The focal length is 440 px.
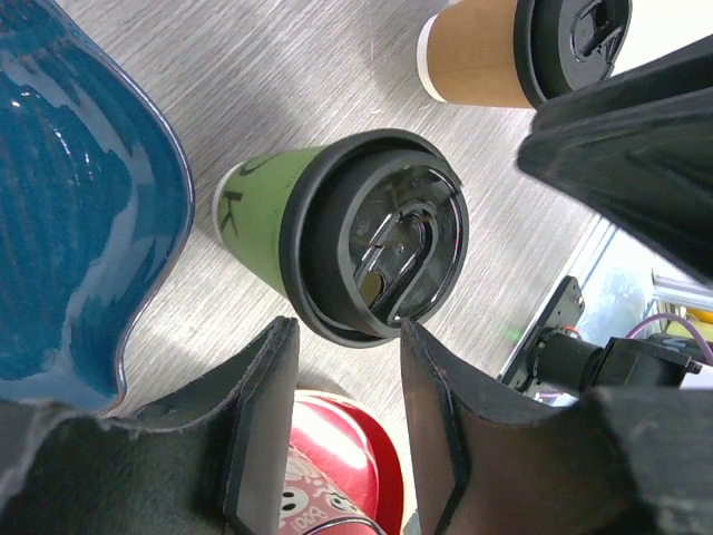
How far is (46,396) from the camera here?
0.186m

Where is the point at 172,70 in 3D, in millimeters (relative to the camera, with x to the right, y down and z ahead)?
(-91, -98, 214)

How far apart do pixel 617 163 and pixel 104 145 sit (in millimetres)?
200

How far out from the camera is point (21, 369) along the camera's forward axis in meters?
0.183

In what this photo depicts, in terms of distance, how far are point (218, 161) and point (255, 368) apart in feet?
0.565

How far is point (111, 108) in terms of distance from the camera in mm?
181

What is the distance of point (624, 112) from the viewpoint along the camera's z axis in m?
0.139

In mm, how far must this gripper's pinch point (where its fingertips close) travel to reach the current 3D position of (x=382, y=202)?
46

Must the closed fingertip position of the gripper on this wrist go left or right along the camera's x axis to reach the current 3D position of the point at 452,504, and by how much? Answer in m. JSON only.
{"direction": "right", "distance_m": 0.019}

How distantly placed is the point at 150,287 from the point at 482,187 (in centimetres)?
29.3

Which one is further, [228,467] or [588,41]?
[588,41]

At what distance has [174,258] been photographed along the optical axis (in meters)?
0.204

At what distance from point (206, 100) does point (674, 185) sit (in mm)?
210

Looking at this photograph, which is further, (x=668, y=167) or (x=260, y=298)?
(x=260, y=298)

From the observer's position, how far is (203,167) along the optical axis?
23.4 centimetres

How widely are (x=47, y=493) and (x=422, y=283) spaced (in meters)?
0.159

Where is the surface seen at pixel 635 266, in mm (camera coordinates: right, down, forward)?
(428, -5, 666)

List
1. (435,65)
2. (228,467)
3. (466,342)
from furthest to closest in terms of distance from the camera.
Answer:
(466,342) > (435,65) > (228,467)

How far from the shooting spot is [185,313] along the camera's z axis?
0.244 m

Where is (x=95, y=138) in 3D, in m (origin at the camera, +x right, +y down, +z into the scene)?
(-0.112, -0.056, 0.184)

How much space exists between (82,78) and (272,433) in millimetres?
162

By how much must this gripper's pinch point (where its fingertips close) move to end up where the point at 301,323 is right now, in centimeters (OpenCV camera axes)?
(-3.5, 1.8, 14.6)

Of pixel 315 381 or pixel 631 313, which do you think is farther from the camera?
pixel 631 313

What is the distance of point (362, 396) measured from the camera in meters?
0.349

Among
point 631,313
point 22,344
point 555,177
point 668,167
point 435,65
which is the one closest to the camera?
point 668,167

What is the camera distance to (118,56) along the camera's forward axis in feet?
0.651

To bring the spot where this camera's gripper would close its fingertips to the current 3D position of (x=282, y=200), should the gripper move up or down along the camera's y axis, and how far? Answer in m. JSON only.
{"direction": "up", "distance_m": 0.044}
